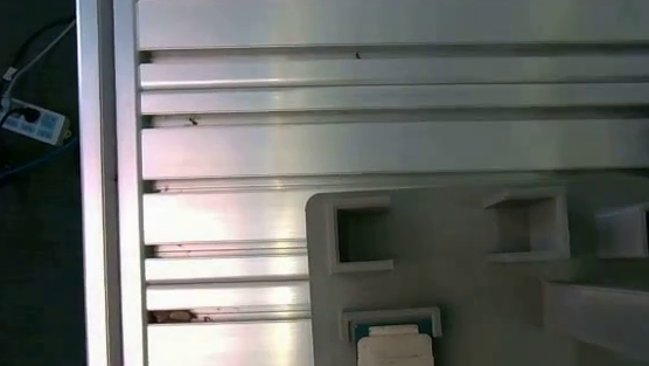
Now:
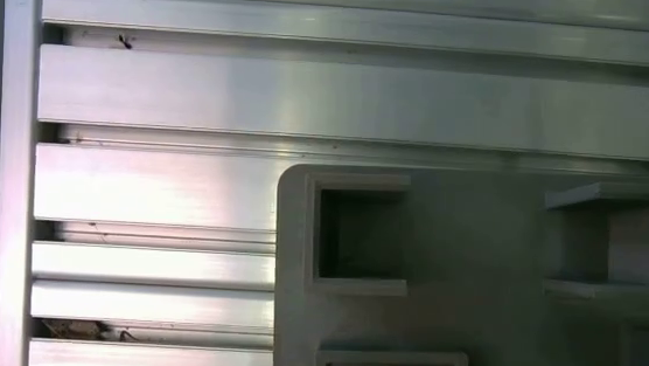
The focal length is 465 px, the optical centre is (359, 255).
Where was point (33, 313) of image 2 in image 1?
[148, 308]
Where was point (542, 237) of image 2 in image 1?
[483, 227]
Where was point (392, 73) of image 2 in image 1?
[373, 126]
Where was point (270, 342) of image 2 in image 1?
[309, 312]
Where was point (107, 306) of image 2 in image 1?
[195, 299]
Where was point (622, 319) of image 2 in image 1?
[543, 277]
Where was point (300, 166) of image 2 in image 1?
[319, 194]
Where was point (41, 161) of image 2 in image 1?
[146, 206]
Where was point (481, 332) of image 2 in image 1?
[448, 294]
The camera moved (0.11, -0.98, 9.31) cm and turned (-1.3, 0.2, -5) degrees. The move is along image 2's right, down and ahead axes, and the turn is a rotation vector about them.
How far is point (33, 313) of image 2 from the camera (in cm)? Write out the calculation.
Same point in image 1: (148, 308)
Lens distortion: small
Without the rotation = (148, 308) rotated by (1.3, -0.2, 5) degrees = (143, 279)
Shift in x = 143 - 33 = 110 px
Pixels from centre = 143 - 359 = -216 px
Depth = (focal length * move right - pixels from centre * move ahead) / shift = (465 * 0.11 - (-216) * 9.31) / 110 = (51.15 - (-2010.96)) / 110 = 2062.11 / 110 = 18.7 cm
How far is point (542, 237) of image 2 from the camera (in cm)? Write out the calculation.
Same point in image 1: (483, 227)
Lens distortion: small
Without the rotation = (483, 227) rotated by (1.3, -0.2, 5) degrees = (484, 227)
Shift in x = 484 - 542 = -58 px
Pixels from centre = 484 - 359 = 125 px
Depth = (focal length * move right - pixels from centre * move ahead) / shift = (465 * 0.11 - 125 * 9.31) / (-58) = (51.15 - 1163.75) / (-58) = -1112.6 / (-58) = 19.2 cm
